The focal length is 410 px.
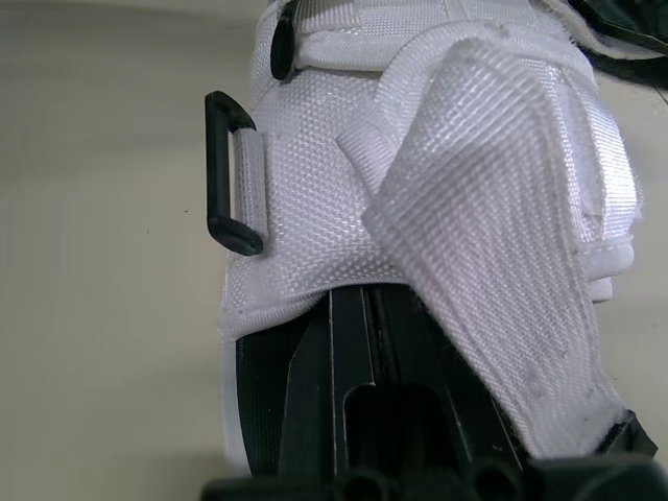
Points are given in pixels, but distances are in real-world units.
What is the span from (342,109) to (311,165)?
16 mm

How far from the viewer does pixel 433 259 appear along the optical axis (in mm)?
61

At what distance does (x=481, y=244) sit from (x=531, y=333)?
1.8 cm

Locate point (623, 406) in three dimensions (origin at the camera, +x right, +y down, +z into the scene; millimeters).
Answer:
(59, 31, 82)

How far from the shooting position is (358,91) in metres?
0.093

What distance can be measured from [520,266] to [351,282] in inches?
1.15

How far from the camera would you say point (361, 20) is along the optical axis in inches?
3.86

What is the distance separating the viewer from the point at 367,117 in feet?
0.283

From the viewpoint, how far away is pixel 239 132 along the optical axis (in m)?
0.092

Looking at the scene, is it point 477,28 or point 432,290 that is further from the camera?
point 477,28

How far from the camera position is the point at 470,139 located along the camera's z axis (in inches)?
2.32

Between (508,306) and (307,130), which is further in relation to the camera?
(307,130)

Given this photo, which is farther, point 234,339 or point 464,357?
point 234,339

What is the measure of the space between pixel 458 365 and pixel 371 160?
4.1 centimetres

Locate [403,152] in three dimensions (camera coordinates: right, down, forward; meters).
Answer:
(0.010, -0.015, 0.063)

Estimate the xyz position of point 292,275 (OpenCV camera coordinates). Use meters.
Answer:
(-0.009, 0.004, 0.083)

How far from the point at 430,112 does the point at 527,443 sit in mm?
53

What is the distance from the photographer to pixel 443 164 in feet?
0.193

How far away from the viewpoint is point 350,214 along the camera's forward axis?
0.258 ft

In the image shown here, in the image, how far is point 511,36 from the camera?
0.094 metres

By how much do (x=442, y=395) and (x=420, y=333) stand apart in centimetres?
1.0
